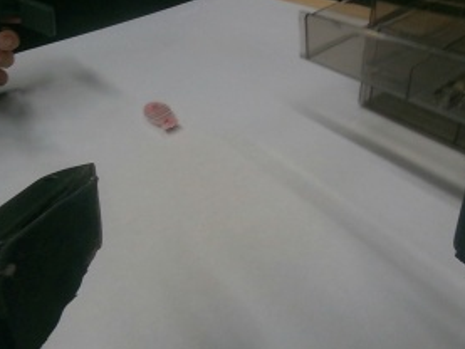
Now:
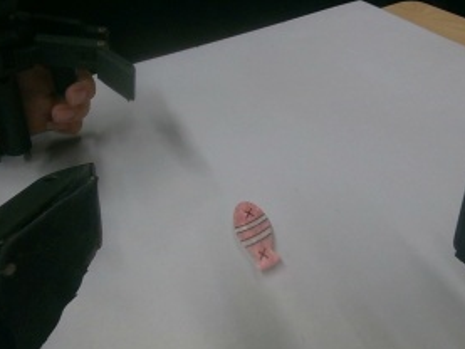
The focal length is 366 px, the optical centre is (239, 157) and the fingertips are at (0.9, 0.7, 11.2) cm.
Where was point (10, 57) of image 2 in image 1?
out of view
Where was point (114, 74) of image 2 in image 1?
[36, 16]
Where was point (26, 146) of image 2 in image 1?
out of view
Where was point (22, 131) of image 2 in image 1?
out of view
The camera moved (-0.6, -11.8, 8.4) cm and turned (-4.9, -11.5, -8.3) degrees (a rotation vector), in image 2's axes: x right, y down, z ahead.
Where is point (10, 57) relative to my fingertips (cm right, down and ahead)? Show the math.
In image 1: out of view, so can't triangulate
Depth ≈ 24.4 cm
Right of the camera = (x - centre x) · depth / focal length = (10 - 239) · 24.4 / 366 = -15.3 cm
Down from the camera = (y - centre y) · depth / focal length = (57 - 157) · 24.4 / 366 = -6.7 cm
Offset = (right, down, depth) - fingertips = (-15.3, -6.7, 24.4) - (0.9, 0.7, 11.2) = (-16.2, -7.4, 13.2) cm
Between the fingers? no
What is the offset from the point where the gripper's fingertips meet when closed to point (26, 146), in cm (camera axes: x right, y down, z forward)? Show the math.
In image 1: out of view, so can't triangulate
Depth ≈ 30.4 cm
Right of the camera ≈ -17.9 cm
Down from the camera ≈ -0.9 cm
Offset = (right, down, depth) - fingertips = (-17.9, -0.9, 30.4) - (0.9, 0.7, 11.2) = (-18.8, -1.6, 19.2) cm
Between the fingers? no
